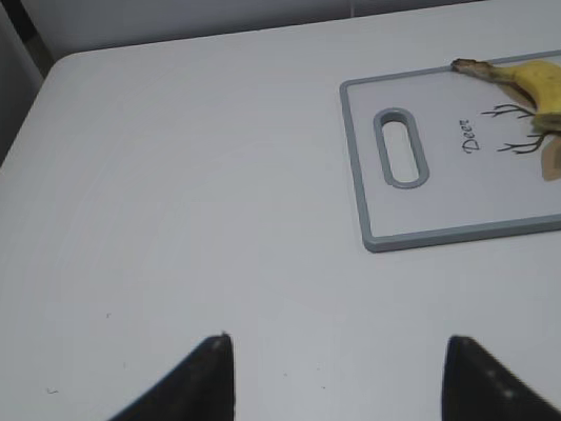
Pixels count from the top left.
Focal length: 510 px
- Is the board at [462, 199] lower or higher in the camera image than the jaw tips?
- The board at [462, 199] is higher in the camera image.
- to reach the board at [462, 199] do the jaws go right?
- Yes
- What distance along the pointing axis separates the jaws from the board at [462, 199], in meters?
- Around 0.315 m to go.
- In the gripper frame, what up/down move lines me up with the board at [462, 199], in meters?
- Shift 0.050 m down.
